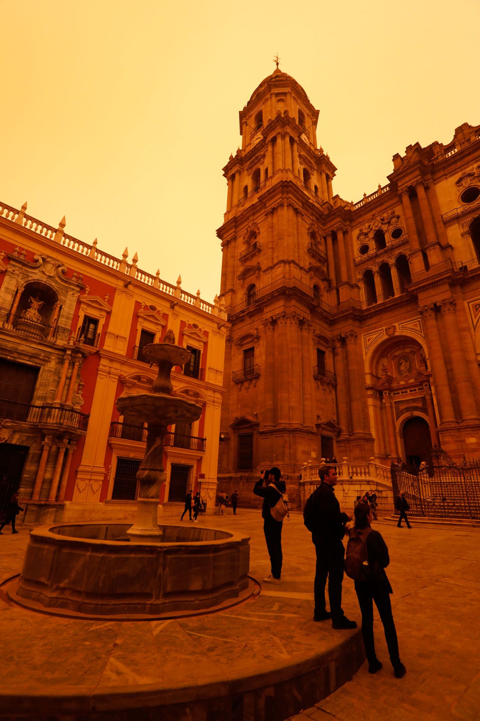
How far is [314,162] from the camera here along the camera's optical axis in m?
36.4

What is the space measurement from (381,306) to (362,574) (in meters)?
26.6

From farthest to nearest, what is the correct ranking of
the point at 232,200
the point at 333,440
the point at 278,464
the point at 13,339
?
the point at 232,200, the point at 333,440, the point at 278,464, the point at 13,339

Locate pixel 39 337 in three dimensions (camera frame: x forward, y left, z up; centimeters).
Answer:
(1481, 831, 93)

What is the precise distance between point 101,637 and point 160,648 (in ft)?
2.04

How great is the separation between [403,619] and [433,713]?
1.90 m

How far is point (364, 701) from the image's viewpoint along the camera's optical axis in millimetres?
2764

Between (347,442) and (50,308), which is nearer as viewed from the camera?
(50,308)

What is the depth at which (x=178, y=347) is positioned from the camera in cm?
668

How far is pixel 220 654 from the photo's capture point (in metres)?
2.94

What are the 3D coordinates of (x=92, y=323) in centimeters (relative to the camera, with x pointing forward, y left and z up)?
(1684, 695, 176)

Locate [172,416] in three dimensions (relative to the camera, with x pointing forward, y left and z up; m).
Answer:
(6.10, 1.16, -0.95)

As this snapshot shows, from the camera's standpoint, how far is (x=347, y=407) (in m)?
26.8

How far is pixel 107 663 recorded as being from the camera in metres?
2.70

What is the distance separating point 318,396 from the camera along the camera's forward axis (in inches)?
1033

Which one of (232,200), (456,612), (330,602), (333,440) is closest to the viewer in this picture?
(330,602)

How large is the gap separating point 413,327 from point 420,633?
2413 centimetres

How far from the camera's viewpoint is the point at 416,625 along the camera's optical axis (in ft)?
13.6

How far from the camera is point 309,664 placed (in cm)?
282

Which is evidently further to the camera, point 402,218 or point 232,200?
point 232,200

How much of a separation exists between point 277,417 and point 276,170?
2186 cm

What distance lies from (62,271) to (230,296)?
17.4m

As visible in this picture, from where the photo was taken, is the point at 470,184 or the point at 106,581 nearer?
the point at 106,581
